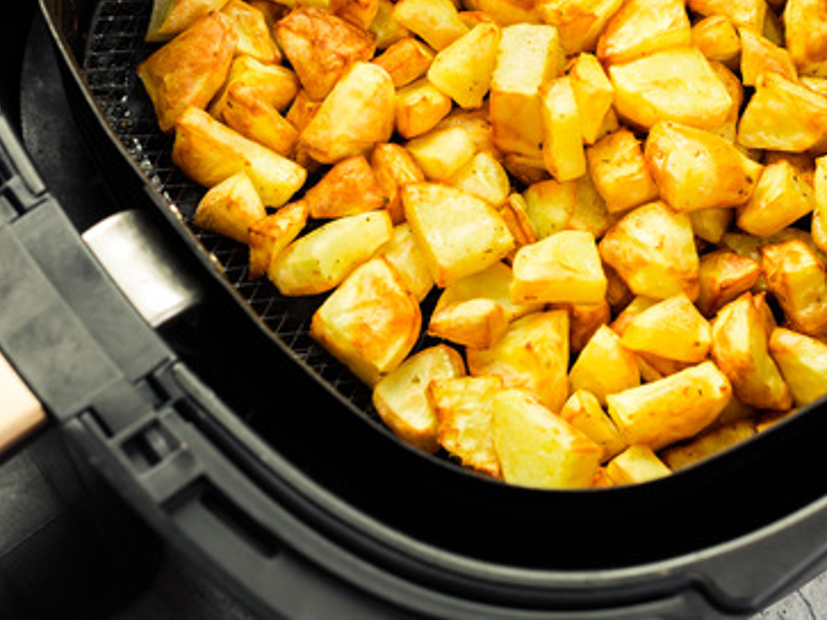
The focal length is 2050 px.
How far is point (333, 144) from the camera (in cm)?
45.8
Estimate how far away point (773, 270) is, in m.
0.447
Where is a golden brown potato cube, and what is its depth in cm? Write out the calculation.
Location: (231, 158)
Edges: (176, 133), (299, 188)
Apparent size = sqrt((299 - 176)^2 + (188 - 133)^2) = 135 px
True size ≈ 3.0 cm
Distance = focal length * true size / apparent size = 2050 * 3.0 / 135 = 45.6 cm
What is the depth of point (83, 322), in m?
0.375
